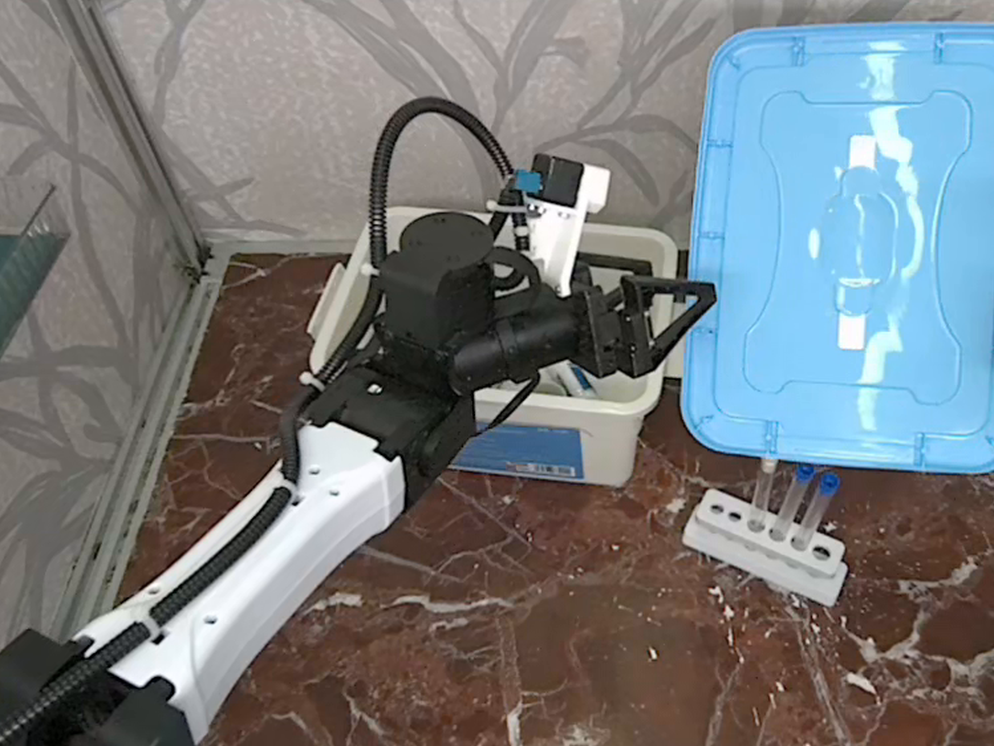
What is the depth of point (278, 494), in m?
0.524
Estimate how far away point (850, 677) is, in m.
0.895
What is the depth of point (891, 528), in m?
1.002
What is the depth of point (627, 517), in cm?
100.7
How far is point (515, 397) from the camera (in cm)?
71.5
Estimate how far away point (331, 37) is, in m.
1.058
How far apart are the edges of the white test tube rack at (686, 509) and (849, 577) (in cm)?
16.5
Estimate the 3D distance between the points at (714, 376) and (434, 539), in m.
0.396
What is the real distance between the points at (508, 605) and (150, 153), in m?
0.672
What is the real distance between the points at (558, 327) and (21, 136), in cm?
63.9
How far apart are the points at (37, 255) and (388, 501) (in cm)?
40.6
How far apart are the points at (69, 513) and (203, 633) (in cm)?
68.6
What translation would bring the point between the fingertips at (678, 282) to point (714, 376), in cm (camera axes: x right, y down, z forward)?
2.9, 7.1, 1.8
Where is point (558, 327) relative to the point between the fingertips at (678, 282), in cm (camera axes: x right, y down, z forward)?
-8.7, 3.4, -6.6
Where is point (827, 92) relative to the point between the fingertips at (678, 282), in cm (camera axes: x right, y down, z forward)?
12.0, -15.2, 3.8
